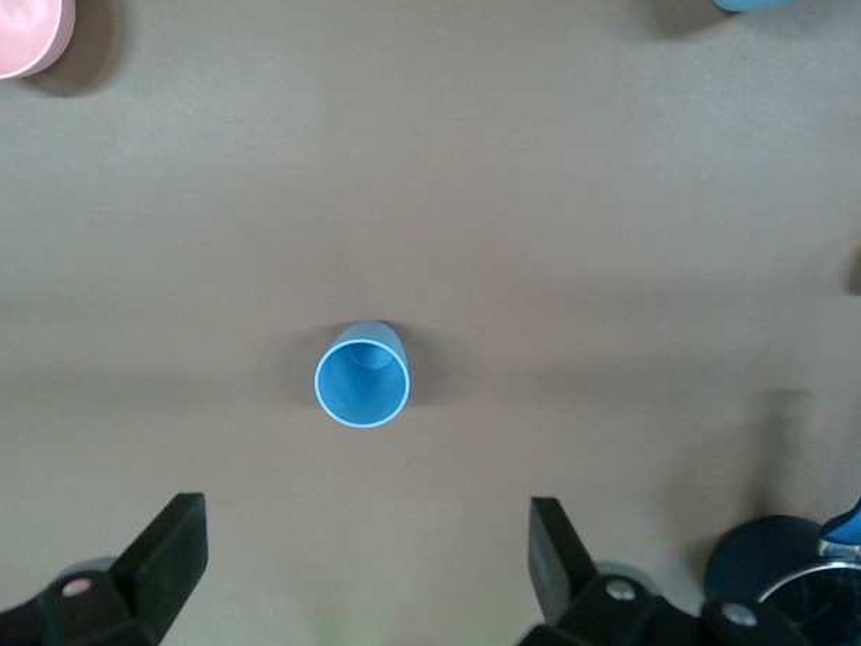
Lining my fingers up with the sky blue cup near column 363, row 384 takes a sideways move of 29 millimetres to the left.
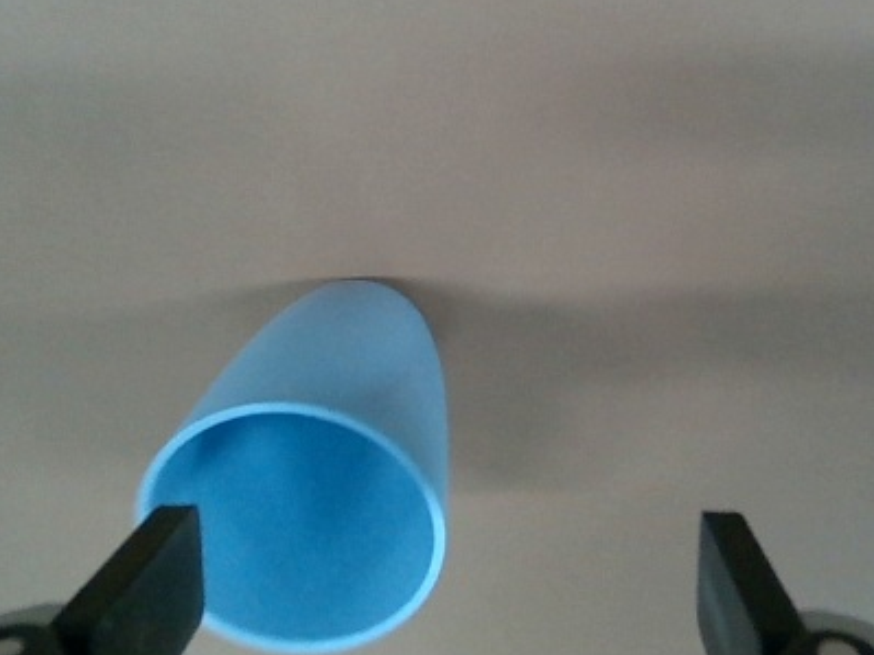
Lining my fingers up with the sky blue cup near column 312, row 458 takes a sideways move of 57 millimetres to the left.
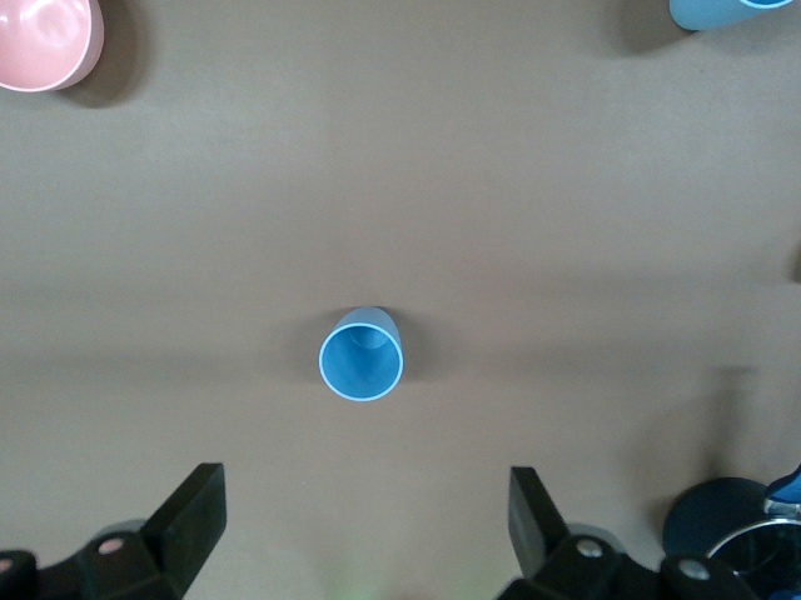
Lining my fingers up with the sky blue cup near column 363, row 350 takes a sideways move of 31 millimetres to the left.
